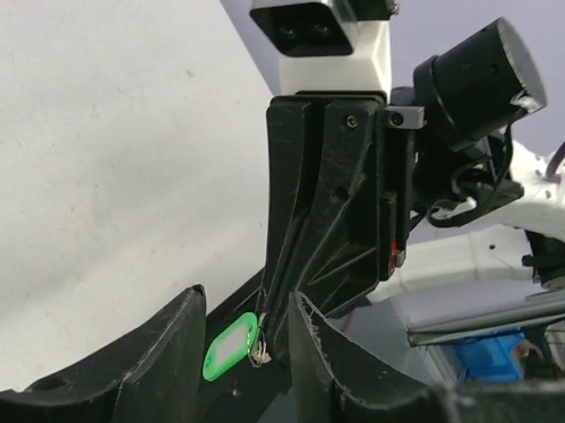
Say how far the tool tip is from the green plastic tag.
[a] 0.058 meters
[b] 0.105 meters
Answer: [a]
